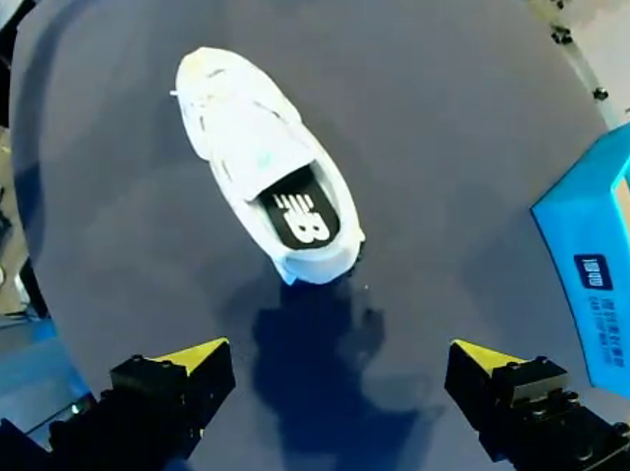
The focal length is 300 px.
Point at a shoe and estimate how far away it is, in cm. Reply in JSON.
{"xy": [272, 161], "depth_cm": 22.1}
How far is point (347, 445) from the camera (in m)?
0.31
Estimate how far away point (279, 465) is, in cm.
29.4
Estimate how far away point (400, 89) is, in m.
0.34
